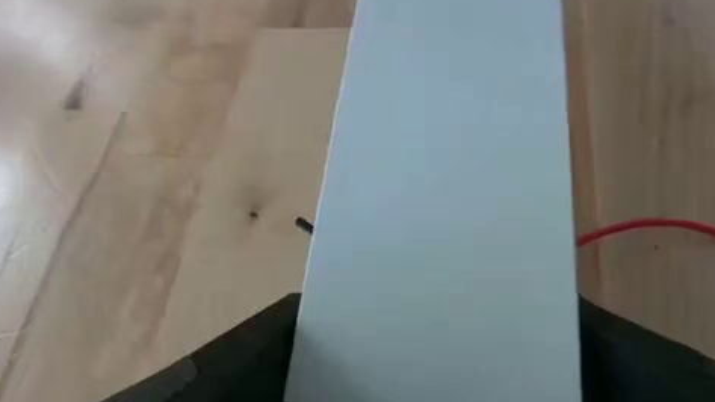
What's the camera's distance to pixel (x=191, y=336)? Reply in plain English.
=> Pixel (x=191, y=336) is at a depth of 15 centimeters.
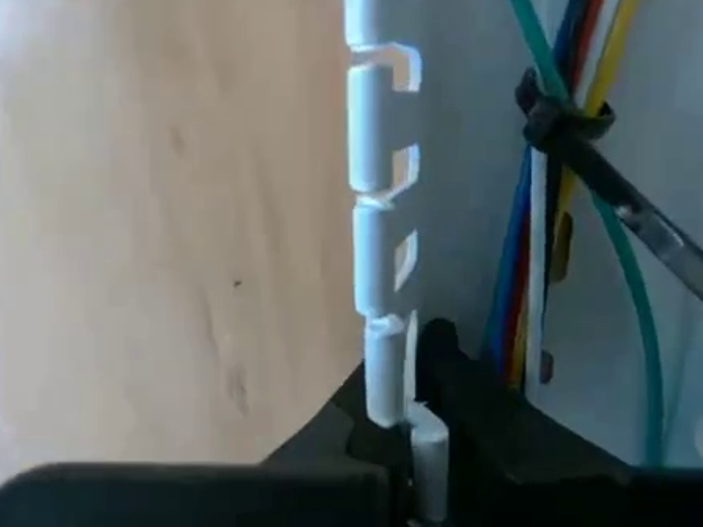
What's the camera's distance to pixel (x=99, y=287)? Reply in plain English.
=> Pixel (x=99, y=287) is at a depth of 13 centimeters.
